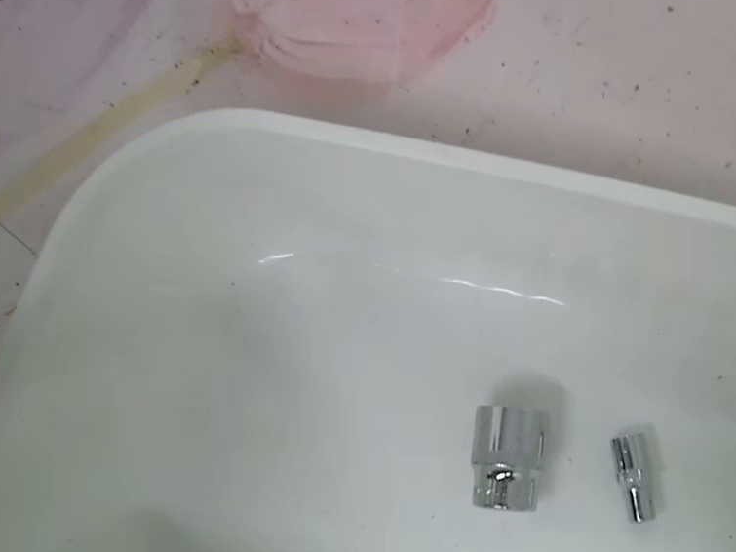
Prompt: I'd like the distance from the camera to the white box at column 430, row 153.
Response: ~18.3 cm.

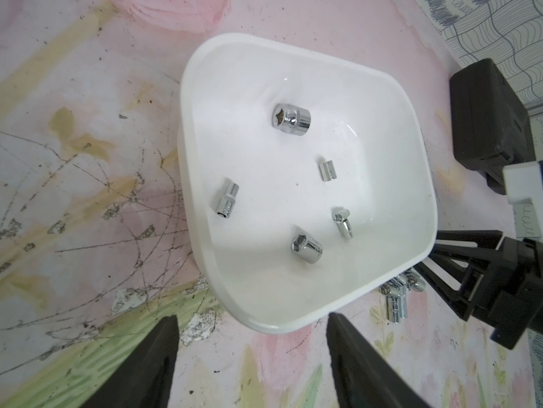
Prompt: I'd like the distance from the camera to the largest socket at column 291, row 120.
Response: ~21.3 cm.

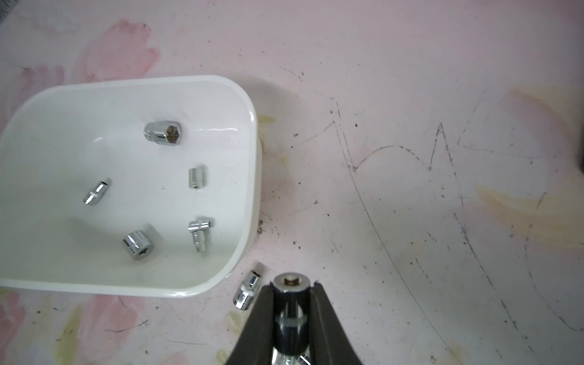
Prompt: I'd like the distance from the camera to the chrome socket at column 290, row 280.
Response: ~8.4 cm.

